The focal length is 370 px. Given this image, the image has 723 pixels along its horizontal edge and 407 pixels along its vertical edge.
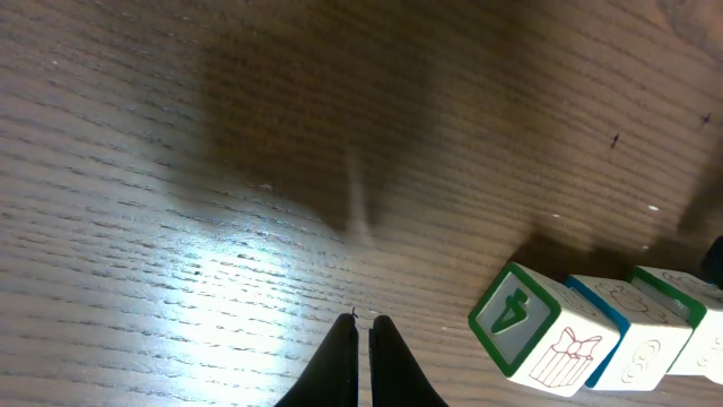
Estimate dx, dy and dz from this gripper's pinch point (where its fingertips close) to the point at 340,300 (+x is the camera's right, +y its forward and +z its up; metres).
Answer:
(-0.007, 0.029, 0.001)

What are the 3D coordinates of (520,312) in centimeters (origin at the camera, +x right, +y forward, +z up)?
(5.2, 12.0, -3.6)

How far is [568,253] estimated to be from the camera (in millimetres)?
141

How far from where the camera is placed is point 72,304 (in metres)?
0.104

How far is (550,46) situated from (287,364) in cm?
13.4

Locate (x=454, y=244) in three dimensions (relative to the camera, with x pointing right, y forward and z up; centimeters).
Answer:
(3.1, 12.6, -1.4)

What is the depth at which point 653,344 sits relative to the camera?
0.123 metres

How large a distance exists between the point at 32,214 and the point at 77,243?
0.012 m

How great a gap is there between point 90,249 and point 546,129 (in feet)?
0.457

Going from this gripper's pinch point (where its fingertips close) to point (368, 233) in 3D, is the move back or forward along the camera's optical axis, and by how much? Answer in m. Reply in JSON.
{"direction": "forward", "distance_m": 0.022}

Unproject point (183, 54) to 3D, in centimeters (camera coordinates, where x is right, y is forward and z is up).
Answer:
(-4.3, 8.7, 3.6)

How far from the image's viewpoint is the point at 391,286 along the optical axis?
0.127 m

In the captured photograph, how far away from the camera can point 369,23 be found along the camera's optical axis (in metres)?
0.094

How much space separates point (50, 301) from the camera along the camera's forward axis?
10.2 centimetres

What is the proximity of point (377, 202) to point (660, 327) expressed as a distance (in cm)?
10.3

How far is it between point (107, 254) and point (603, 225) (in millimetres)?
167

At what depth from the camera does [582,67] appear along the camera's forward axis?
0.113m

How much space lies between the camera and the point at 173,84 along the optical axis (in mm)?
89

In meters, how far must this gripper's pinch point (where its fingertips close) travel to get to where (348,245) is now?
0.030

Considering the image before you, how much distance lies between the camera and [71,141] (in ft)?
0.291

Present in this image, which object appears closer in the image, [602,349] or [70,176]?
[70,176]

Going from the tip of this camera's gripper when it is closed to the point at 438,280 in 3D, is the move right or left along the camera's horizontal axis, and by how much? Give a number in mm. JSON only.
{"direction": "right", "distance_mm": 28}

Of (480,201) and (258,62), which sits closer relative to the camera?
(258,62)

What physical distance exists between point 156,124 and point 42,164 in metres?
0.029

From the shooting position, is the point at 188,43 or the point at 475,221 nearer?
the point at 188,43
